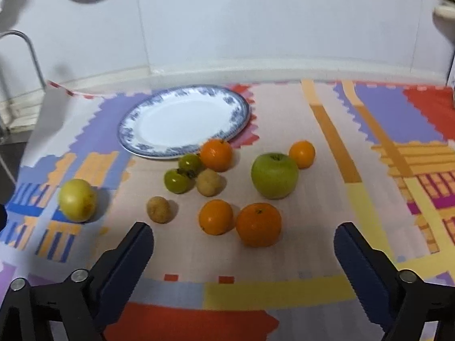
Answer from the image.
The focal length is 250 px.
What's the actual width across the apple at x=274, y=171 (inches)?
1.9
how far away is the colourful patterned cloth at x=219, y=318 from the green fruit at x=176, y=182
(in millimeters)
151
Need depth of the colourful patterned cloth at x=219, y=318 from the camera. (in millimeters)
166
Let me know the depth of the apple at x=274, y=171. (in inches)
9.5
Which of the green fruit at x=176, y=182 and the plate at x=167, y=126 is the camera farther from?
plate
